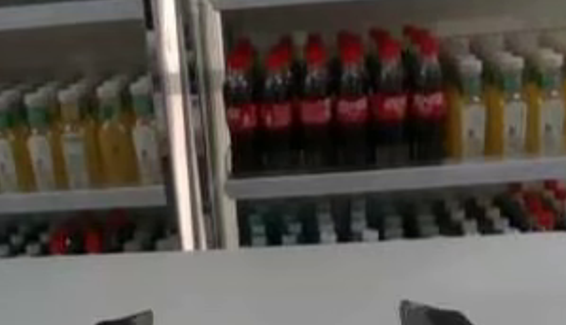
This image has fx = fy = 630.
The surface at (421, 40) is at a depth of 124.0 cm.
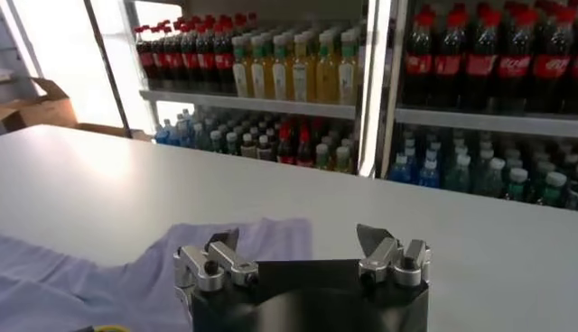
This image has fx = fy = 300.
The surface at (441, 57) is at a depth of 75.1 cm.
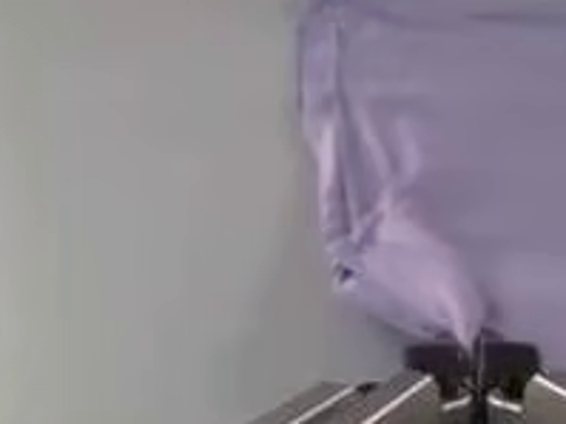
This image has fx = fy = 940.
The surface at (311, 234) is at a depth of 37.2 cm.
